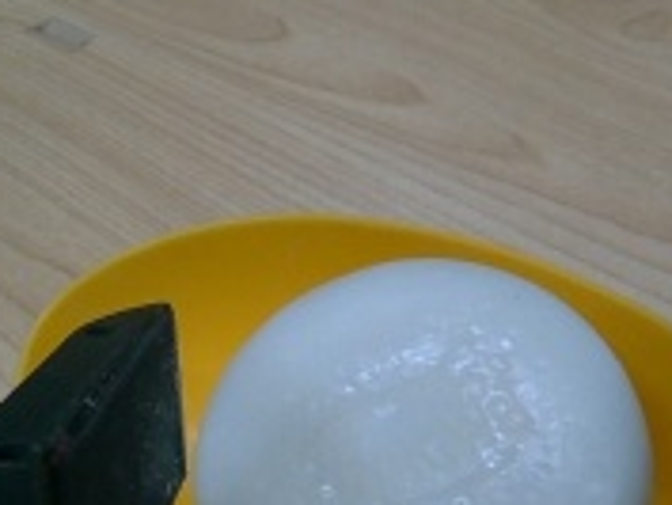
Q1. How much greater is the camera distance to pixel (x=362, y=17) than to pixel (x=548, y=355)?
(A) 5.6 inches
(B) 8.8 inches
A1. A

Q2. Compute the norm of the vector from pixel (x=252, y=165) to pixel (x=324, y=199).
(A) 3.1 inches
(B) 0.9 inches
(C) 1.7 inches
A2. B

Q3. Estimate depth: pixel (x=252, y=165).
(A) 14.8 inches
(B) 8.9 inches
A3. B

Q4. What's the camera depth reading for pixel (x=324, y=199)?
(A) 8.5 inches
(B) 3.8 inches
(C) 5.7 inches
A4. A

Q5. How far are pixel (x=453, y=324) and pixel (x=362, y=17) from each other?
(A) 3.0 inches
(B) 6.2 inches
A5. B

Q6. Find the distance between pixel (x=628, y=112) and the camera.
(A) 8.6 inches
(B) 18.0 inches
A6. A

